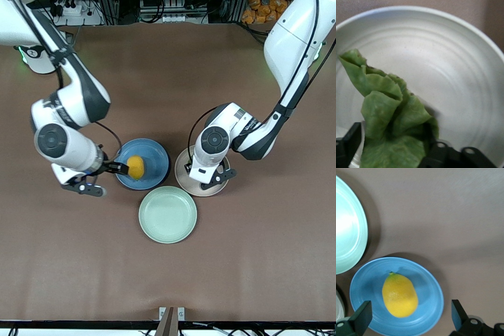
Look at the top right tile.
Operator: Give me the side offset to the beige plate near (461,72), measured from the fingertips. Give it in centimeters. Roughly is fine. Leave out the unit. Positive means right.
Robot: 6
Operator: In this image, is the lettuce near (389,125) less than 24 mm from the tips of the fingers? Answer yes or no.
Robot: No.
